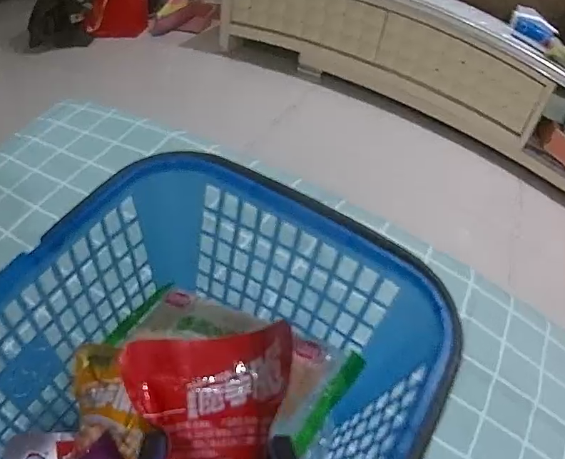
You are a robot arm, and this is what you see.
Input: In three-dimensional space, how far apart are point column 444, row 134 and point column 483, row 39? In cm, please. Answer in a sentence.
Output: The vector from point column 444, row 134 to point column 483, row 39 has a length of 37.2 cm.
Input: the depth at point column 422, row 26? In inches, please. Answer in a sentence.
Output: Point column 422, row 26 sits 47.8 in from the camera.
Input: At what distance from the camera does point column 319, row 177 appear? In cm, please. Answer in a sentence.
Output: Seen from the camera, point column 319, row 177 lies at a depth of 113.4 cm.
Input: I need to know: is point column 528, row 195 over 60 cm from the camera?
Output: Yes
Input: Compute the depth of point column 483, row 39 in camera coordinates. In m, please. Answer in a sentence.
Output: Relative to the camera, point column 483, row 39 sits at a depth of 1.146 m.
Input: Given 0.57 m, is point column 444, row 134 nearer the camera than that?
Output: No
